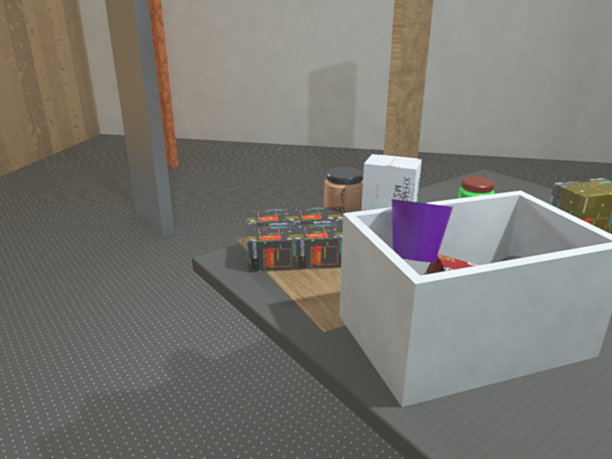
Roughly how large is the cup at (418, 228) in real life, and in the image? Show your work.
Physical span ≈ 7.5 cm
Endpoints: (415, 260), (422, 203)
Span in pixels = √((422 − 415)² + (260 − 203)²) = 57 px
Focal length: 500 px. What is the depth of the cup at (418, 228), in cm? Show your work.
Depth = focal length × physical span / span in pixels = 500 × 7.5 / 57 = 65.8 cm
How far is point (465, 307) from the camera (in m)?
0.57
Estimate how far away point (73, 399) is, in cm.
159.0
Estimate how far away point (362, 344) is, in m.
0.70
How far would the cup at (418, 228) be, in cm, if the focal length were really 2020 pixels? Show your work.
Depth = focal length × physical span / span in pixels = 2020 × 7.5 / 57 = 265.8 cm
